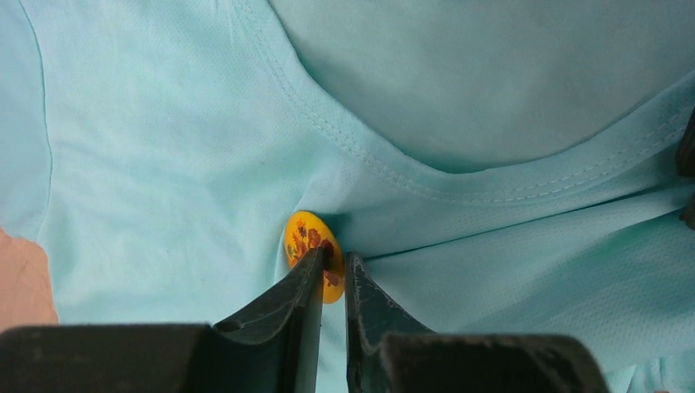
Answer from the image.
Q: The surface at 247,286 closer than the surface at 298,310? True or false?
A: False.
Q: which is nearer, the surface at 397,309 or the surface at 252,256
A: The surface at 397,309 is the nearer one.
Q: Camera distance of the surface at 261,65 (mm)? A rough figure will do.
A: It's 148 millimeters away.
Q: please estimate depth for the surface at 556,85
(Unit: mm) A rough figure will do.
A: Roughly 114 millimeters from the viewpoint.
